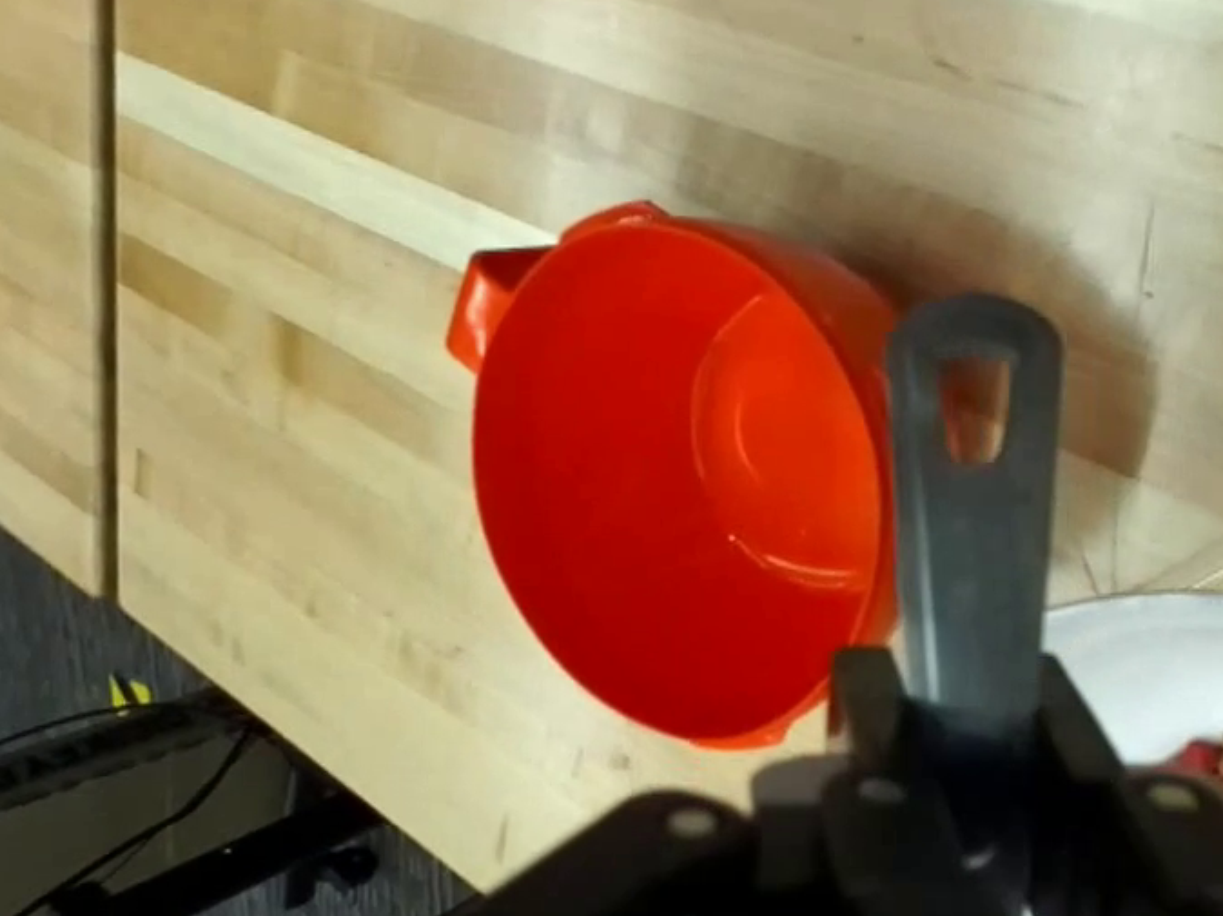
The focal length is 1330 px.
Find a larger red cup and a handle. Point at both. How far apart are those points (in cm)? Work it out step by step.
Larger red cup: at (666, 341), depth ≈ 40.2 cm
Handle: at (973, 505), depth ≈ 14.3 cm
Gap across the image ≈ 8.2 cm
Depth gap = 40.2 - 14.3 = 25.9 cm
Total distance = √(gap across the image² + depth gap²) = √(8.2² + 25.9²) = 27.2 cm
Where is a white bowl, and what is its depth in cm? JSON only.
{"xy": [1191, 664], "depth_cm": 22.9}
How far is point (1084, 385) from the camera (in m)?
0.347
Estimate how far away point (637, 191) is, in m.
0.424
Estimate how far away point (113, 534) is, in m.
0.674
